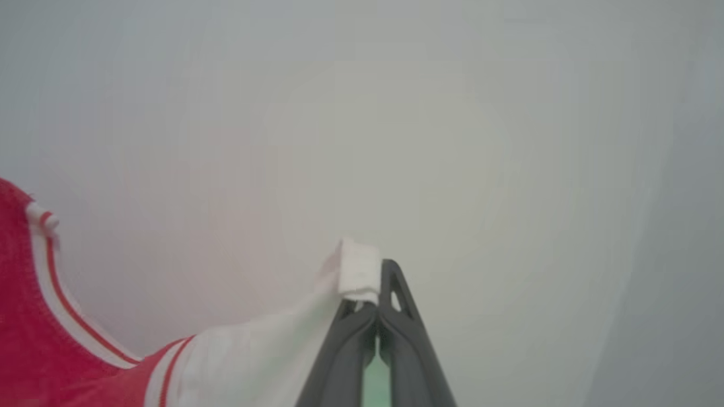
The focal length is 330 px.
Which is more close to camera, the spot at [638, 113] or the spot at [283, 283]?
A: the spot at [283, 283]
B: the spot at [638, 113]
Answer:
A
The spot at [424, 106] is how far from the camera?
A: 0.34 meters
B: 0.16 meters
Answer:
A
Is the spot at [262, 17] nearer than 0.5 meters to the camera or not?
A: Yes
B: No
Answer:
A
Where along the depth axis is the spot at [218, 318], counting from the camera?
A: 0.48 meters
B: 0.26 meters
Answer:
B
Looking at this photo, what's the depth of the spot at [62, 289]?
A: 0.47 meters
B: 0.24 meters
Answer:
B
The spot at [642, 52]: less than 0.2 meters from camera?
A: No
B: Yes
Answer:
A
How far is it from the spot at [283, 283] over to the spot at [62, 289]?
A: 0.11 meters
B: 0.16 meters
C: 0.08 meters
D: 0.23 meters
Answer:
B
